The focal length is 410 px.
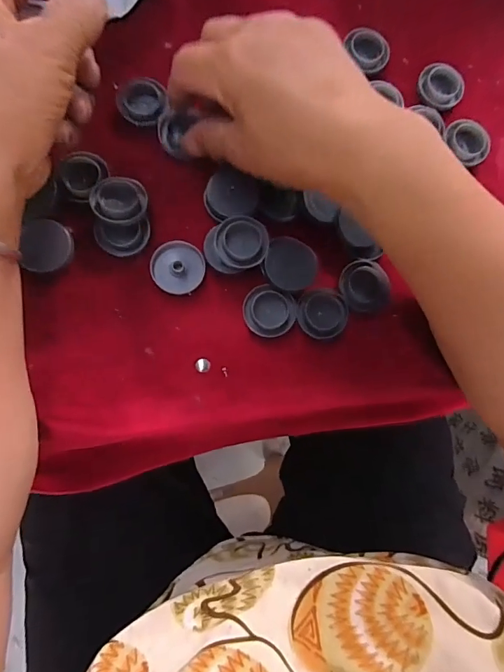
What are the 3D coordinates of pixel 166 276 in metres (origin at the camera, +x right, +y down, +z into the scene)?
(-0.054, -0.038, 0.259)

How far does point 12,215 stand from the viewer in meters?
0.196

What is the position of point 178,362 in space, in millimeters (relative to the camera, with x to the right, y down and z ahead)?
(-46, 16, 258)

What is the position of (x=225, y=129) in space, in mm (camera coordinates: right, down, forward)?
(-15, -114, 227)

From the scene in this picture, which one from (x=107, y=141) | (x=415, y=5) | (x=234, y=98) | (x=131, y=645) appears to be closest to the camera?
(x=234, y=98)

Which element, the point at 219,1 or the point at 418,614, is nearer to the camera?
the point at 418,614

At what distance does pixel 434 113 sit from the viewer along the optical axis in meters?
0.293

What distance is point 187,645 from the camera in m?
0.219

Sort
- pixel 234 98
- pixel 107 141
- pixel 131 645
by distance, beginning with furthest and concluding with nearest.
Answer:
pixel 107 141
pixel 131 645
pixel 234 98

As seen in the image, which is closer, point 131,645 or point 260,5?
point 131,645

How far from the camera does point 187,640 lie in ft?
0.726

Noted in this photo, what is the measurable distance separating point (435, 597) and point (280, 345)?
0.163 metres

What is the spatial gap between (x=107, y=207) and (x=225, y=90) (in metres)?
0.099

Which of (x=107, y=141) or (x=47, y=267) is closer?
(x=47, y=267)

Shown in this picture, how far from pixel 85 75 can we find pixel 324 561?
31.2cm

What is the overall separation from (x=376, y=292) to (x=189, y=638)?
0.758 ft

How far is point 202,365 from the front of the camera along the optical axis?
0.265 meters

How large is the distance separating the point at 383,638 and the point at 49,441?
0.215 m

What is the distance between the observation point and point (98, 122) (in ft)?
0.907

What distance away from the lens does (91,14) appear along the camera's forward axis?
0.665 ft

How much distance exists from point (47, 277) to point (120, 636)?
0.210 m

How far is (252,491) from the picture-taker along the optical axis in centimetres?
79.6

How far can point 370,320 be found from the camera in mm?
271
